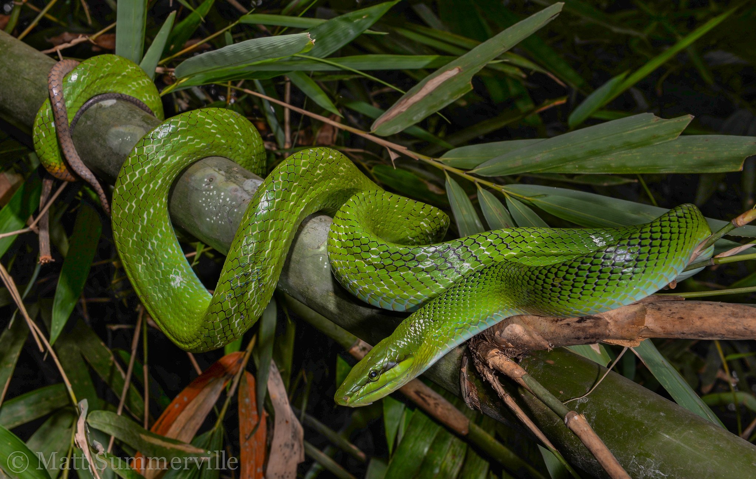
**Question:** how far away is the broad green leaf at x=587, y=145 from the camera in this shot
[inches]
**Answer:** 10.9 in.

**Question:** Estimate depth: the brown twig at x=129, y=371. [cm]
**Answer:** 40.6 cm.

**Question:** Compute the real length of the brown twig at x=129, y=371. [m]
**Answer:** 0.117 m.

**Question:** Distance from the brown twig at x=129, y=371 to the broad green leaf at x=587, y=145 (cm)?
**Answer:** 36.8 cm.

